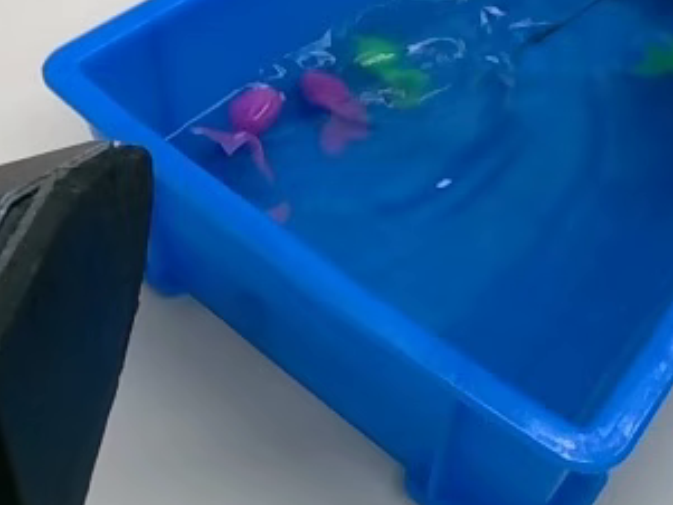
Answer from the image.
Operator: Depth of pixel (372, 251) from the viewer?
Robot: 279mm.
Operator: depth from camera for pixel (349, 392)
Robot: 237mm.
Operator: So is pixel (452, 260) further from the camera than 100mm, would you say? Return a boolean.
Robot: True
Operator: Give the depth of pixel (522, 162) relative to the camera.
Robot: 303mm.
Operator: Range to pixel (470, 260)?
Robot: 278mm.
Operator: How far away from the viewer does pixel (425, 70) sit?
Robot: 329mm.
Operator: From the camera, how far is pixel (215, 83)?
Robot: 292mm.
Operator: If you stretched a string from pixel (425, 70) straight to pixel (349, 392), how long would it be?
Robot: 145mm.
